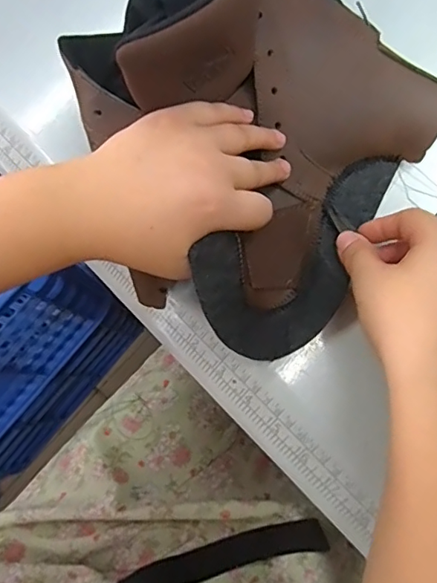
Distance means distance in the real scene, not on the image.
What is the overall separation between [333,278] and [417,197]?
0.303 feet

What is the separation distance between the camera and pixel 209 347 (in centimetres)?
36.1

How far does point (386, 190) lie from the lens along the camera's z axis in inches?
14.25

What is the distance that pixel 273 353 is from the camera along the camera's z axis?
34.0cm

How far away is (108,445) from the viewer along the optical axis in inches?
19.90

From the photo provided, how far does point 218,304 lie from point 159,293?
44 mm

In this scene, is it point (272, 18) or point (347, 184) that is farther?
point (347, 184)

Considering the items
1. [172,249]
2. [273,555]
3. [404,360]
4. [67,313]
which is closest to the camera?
[404,360]

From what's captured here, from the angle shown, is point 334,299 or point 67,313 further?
point 67,313

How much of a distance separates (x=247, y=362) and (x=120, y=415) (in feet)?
0.703

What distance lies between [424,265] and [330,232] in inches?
3.41

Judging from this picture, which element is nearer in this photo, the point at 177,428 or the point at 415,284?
the point at 415,284

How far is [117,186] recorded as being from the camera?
0.270m

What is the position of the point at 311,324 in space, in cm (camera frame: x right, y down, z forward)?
(6.2, 2.1, 34.4)

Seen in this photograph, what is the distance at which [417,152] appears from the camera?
0.351m

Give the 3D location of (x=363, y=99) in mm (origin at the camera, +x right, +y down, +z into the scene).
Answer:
(101, -134, 341)

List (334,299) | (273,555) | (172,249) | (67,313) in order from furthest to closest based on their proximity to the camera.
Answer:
(67,313) → (273,555) → (334,299) → (172,249)

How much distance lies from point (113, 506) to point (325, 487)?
20.4 centimetres

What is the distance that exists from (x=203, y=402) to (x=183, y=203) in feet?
0.955

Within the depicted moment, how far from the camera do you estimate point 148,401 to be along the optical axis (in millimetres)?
520

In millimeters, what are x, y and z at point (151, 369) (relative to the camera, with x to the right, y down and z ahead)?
(-69, 79, 549)

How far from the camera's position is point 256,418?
358mm

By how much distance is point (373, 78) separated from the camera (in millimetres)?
336
